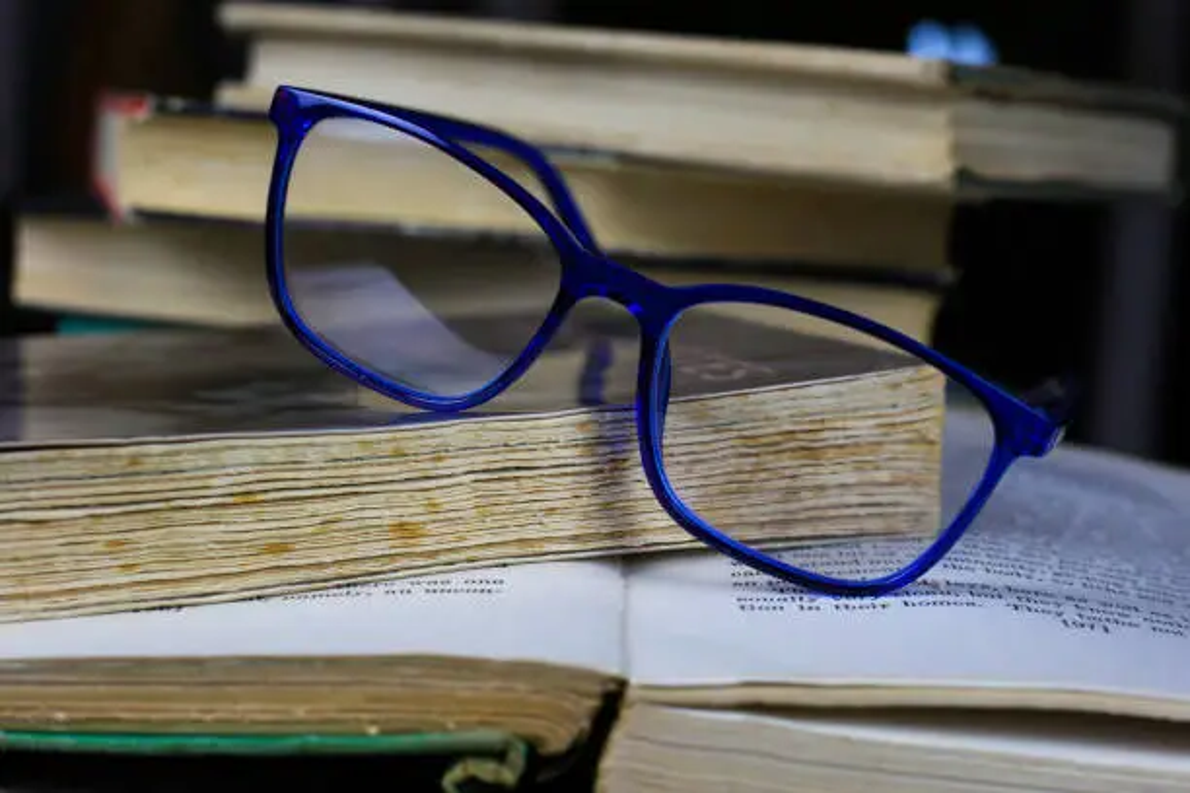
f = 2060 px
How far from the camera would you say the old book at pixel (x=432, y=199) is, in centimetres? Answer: 43.5
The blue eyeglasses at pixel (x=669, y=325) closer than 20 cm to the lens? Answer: Nope
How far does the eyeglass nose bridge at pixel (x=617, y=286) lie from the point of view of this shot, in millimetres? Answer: 346
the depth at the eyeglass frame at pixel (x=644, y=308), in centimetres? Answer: 34.4
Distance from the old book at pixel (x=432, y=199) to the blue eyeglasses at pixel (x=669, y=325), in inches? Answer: 4.2
